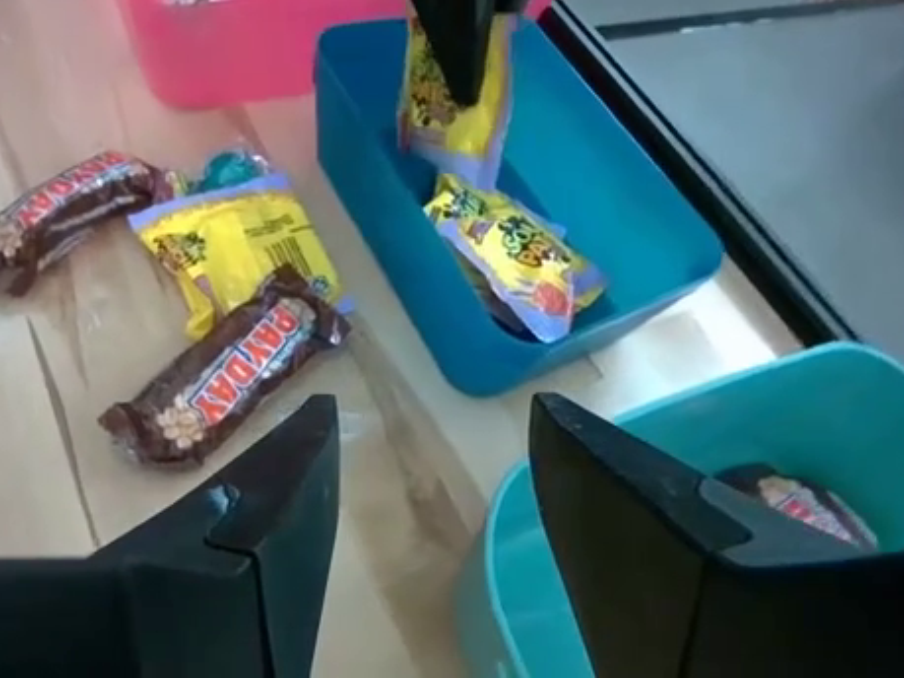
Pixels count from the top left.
Question: In a horizontally flipped print of this photo, which half, left or right, should you tell a friend to check for the yellow candy packet seen at <225, 233>?
A: right
B: left
Answer: A

Question: If the photo were a map with north at the top, would the yellow candy packet seen at <225, 233> be north of the brown candy bar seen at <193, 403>?
A: yes
B: no
Answer: A

